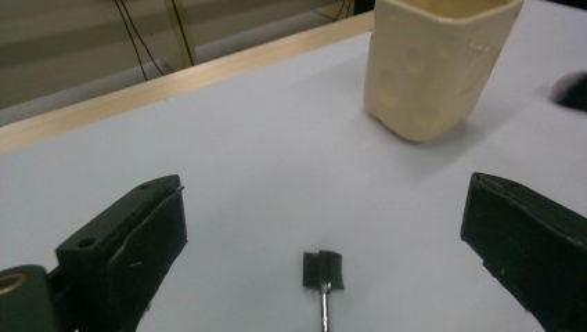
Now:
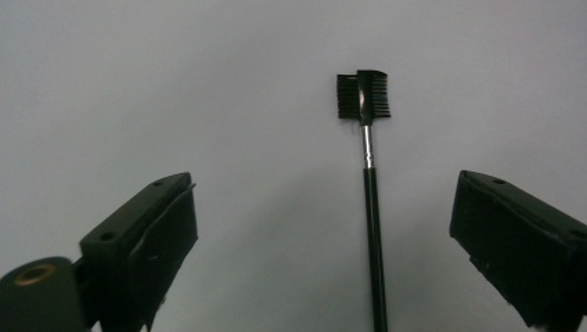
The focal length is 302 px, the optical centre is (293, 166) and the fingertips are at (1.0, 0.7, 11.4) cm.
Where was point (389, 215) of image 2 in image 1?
out of view
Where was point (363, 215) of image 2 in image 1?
out of view
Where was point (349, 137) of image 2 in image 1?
[310, 304]
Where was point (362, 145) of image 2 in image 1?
[320, 311]
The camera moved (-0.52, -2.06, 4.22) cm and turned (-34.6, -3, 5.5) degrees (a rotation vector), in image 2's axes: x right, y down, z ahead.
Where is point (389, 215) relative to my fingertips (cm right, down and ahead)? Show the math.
Match in image 1: out of view, so can't triangulate
Depth by eye ≈ 14.0 cm
Right of the camera = (x - centre x) × depth / focal length = (389 - 293) × 14.0 / 302 = 4.5 cm
Down from the camera = (y - centre y) × depth / focal length = (215 - 166) × 14.0 / 302 = 2.3 cm
Offset = (right, down, depth) - fingertips = (4.5, 2.3, 14.0) - (1.0, 0.7, 11.4) = (3.5, 1.6, 2.6) cm
Between the fingers? no
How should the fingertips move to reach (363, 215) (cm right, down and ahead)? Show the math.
Match in image 1: out of view, so can't triangulate
Depth by eye ≈ 14.1 cm
Right of the camera = (x - centre x) × depth / focal length = (363 - 293) × 14.1 / 302 = 3.3 cm
Down from the camera = (y - centre y) × depth / focal length = (215 - 166) × 14.1 / 302 = 2.3 cm
Offset = (right, down, depth) - fingertips = (3.3, 2.3, 14.1) - (1.0, 0.7, 11.4) = (2.3, 1.6, 2.7) cm
Between the fingers? no
